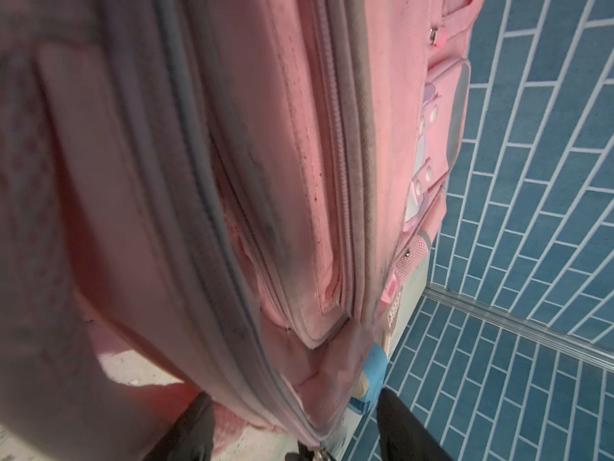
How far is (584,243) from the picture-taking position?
52.7cm

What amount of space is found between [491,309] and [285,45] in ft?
3.054

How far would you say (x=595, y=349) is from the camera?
66.3 cm

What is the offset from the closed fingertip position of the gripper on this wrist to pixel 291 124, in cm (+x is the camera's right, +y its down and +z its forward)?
(0.0, -9.4, 0.8)

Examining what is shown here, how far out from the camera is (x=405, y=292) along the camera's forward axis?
621 millimetres

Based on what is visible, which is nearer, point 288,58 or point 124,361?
point 288,58

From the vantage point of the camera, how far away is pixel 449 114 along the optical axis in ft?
0.993

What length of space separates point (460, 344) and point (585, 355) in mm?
269

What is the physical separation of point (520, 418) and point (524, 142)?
23.63 inches

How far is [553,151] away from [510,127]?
0.075 m

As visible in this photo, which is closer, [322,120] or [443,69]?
[322,120]

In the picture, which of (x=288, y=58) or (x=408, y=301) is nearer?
(x=288, y=58)

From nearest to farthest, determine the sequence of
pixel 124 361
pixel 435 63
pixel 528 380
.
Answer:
pixel 124 361 < pixel 435 63 < pixel 528 380

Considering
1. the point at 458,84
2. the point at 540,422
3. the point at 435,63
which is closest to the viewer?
the point at 435,63

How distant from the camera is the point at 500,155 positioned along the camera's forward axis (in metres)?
0.514

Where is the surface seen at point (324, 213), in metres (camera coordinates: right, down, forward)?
(0.007, -0.007, 0.122)

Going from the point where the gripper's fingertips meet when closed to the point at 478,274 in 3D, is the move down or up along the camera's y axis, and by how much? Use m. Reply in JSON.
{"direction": "down", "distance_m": 0.060}

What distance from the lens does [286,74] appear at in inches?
3.57

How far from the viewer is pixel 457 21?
0.258 m

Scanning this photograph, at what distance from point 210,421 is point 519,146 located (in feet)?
1.988

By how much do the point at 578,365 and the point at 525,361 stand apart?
4.26 inches

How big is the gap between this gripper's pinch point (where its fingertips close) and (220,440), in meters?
0.035

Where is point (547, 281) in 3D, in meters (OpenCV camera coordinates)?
(0.558, 0.114, 0.627)

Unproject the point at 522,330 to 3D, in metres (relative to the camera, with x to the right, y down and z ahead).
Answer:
(0.601, 0.264, 0.739)

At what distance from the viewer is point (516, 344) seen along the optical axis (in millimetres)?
728

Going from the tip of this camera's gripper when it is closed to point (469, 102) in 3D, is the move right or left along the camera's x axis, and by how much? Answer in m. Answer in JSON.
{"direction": "right", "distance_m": 0.292}

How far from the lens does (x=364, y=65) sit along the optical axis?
4.10 inches
